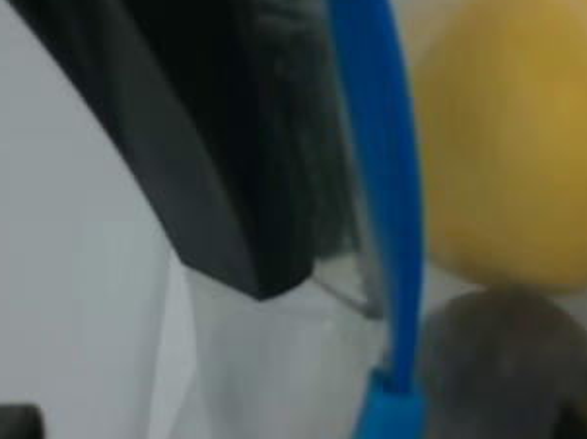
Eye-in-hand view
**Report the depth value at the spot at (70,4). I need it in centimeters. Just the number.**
11.7

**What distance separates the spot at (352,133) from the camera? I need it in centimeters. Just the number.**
11.2

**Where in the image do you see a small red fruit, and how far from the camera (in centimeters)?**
No small red fruit in view.

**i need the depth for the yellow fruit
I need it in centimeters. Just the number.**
20.6

